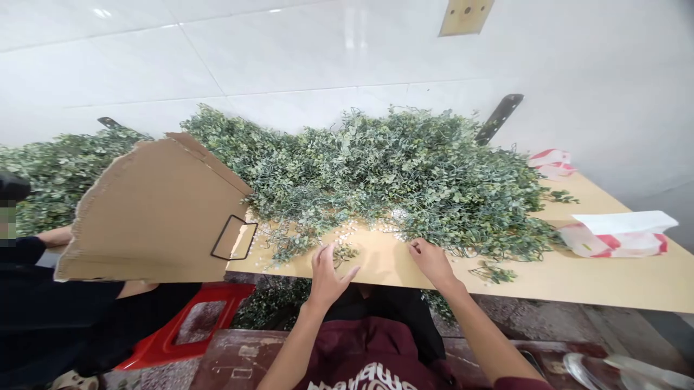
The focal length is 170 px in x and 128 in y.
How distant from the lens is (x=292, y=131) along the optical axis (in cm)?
67.6

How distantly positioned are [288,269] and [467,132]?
0.68 meters

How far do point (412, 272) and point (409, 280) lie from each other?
2.8 centimetres

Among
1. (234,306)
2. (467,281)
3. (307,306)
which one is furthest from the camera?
(234,306)

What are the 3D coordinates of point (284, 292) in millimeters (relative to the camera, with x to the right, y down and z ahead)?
(-338, 797, 1062)

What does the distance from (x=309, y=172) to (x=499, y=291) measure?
0.67 m

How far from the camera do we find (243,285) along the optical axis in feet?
3.61

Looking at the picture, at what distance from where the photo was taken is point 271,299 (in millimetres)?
1020

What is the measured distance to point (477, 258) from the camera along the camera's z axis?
17.31 inches

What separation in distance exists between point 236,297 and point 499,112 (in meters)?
1.61

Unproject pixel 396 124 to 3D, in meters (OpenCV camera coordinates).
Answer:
(0.175, -0.287, 0.523)

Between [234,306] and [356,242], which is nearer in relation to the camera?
[356,242]

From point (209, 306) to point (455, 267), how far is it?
1.49m

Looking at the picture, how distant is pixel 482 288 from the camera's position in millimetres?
391

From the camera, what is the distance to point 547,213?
0.50 metres

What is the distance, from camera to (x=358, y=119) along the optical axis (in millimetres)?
542

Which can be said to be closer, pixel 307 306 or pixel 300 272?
pixel 307 306

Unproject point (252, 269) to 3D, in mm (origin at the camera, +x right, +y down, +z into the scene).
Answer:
(-238, 270, 472)

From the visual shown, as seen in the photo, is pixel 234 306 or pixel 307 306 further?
pixel 234 306

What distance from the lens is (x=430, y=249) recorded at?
0.40m

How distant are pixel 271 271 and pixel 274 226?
0.558 feet

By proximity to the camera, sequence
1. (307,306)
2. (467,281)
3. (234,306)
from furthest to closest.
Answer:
1. (234,306)
2. (467,281)
3. (307,306)

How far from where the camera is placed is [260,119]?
664 millimetres
